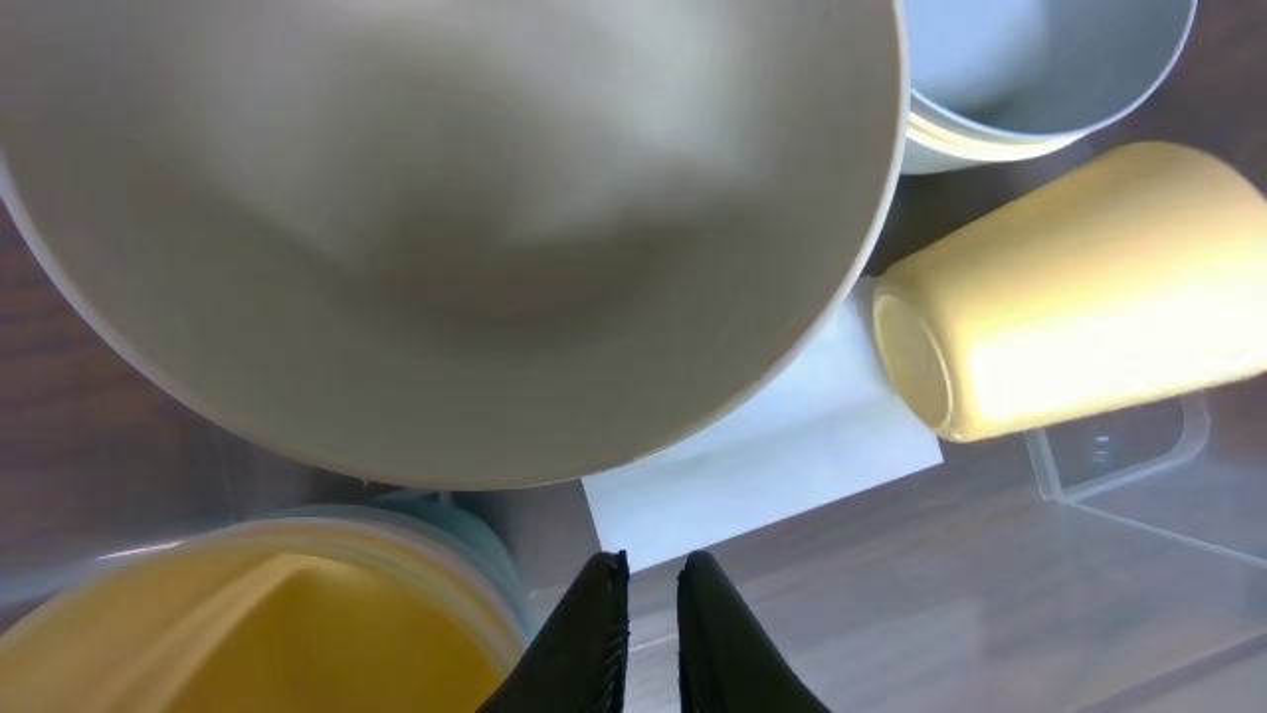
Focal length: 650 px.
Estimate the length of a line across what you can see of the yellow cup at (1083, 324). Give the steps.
True size ≈ 6.6 cm
Opposite edges: (1051, 184), (1104, 411)
Size in the image = √((1104 - 1051)² + (411 - 184)²) = 233 px
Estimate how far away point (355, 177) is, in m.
0.178
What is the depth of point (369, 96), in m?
0.180
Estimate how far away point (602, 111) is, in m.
0.193
